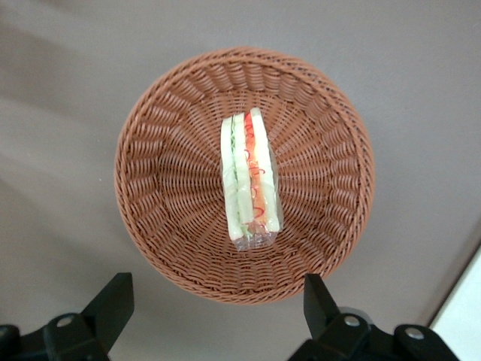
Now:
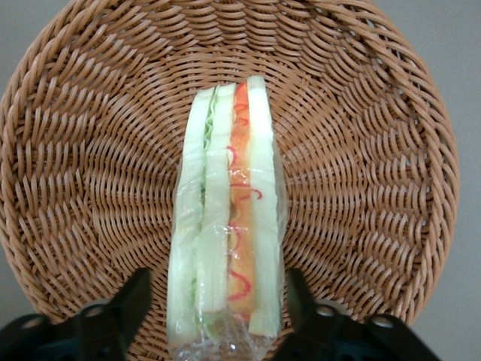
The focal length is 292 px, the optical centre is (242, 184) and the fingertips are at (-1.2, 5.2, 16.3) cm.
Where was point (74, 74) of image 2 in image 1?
[153, 119]
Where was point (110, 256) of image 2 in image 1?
[178, 225]
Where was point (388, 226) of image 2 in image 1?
[343, 184]
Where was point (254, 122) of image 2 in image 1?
[256, 135]
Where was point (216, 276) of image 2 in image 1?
[248, 209]
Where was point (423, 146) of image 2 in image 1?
[350, 136]
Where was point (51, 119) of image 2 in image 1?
[142, 146]
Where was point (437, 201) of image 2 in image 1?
[361, 166]
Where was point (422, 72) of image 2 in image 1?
[344, 98]
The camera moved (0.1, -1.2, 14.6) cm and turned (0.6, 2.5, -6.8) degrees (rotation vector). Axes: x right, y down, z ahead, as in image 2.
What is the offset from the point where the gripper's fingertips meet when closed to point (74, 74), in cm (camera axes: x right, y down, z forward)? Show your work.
In image 1: (153, 119)
Lens distortion: small
Without the rotation = (153, 119) rotated by (-0.6, -2.5, 6.8) degrees = (147, 110)
Shift in x = 147 - 74 = 73 px
Pixels from centre = 147 - 242 = -95 px
Depth = (focal length × move right - pixels from centre × move ahead) / shift = (292 × 0.1 - (-95) × 14.6) / 73 = (29.2 - (-1387)) / 73 = 1416.2 / 73 = 19.4 cm
Right of the camera = (x - centre x) × depth / focal length = (74 - 242) × 19.4 / 292 = -11.2 cm
Down from the camera = (y - centre y) × depth / focal length = (74 - 184) × 19.4 / 292 = -7.3 cm
From the fingertips = (right, down, depth) - fingertips = (-11.2, -7.3, 19.4) - (-1.2, 5.2, 16.3) = (-10.0, -12.5, 3.1) cm
Would the fingertips close on that exact spot? no
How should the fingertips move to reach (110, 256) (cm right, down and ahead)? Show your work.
In image 1: (178, 225)
Lens distortion: small
Without the rotation = (178, 225) rotated by (-0.6, -2.5, 6.8) degrees = (160, 220)
Shift in x = 160 - 110 = 50 px
Pixels from centre = 160 - 242 = -82 px
Depth = (focal length × move right - pixels from centre × move ahead) / shift = (292 × 0.1 - (-82) × 14.6) / 50 = (29.2 - (-1197.2)) / 50 = 1226.4 / 50 = 24.5 cm
Right of the camera = (x - centre x) × depth / focal length = (110 - 242) × 24.5 / 292 = -11.1 cm
Down from the camera = (y - centre y) × depth / focal length = (256 - 184) × 24.5 / 292 = 6.0 cm
From the fingertips = (right, down, depth) - fingertips = (-11.1, 6.0, 24.5) - (-1.2, 5.2, 16.3) = (-9.9, 0.8, 8.2) cm
Would the fingertips close on that exact spot? no
